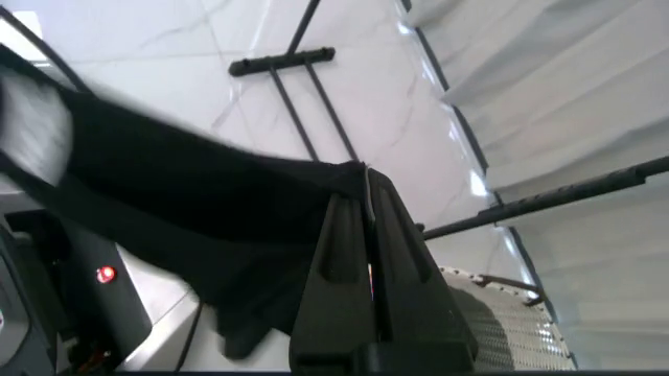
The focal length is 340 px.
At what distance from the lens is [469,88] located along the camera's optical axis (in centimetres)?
133.9

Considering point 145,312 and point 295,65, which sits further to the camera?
point 295,65

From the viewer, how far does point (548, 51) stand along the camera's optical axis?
43.70 inches

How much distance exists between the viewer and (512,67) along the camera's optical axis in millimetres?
1210

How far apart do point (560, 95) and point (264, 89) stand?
98.9cm

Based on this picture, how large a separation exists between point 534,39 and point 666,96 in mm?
404

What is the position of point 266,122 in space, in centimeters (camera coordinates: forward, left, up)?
(107.9, 21.2, 21.1)

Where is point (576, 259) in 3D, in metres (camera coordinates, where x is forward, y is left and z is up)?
(1.199, -0.875, -0.254)

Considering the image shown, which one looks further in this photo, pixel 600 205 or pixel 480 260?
pixel 480 260

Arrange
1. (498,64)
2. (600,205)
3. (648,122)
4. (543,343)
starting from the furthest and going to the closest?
(498,64), (600,205), (648,122), (543,343)

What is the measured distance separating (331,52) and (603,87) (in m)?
0.877

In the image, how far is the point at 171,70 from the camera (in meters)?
0.998

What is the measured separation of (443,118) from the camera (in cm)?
142.9

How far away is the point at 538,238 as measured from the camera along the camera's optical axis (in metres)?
1.299

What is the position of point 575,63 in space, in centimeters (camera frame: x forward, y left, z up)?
(106.0, -77.1, 40.0)

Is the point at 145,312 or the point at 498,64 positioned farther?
the point at 498,64

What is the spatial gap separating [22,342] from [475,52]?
4.901 ft

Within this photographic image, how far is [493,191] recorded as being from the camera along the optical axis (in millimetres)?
1360

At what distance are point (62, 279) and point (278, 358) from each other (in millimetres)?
521

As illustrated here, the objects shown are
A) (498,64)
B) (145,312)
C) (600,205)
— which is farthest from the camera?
(498,64)

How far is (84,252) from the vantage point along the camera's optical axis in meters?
0.586

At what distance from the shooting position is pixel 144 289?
1.961 feet

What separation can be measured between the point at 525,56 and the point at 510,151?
13.81 inches
